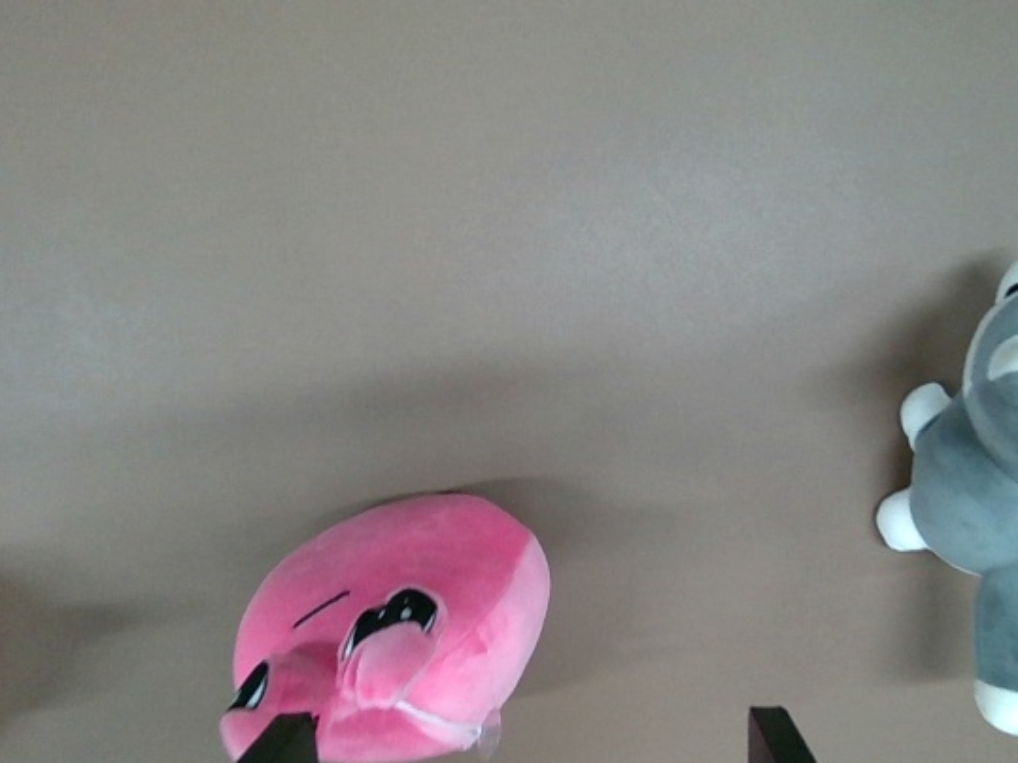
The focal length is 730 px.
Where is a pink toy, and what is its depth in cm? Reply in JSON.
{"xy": [395, 627], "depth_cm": 31.4}
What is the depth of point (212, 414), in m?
0.47
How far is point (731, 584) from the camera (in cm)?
50.5
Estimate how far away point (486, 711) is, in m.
0.40
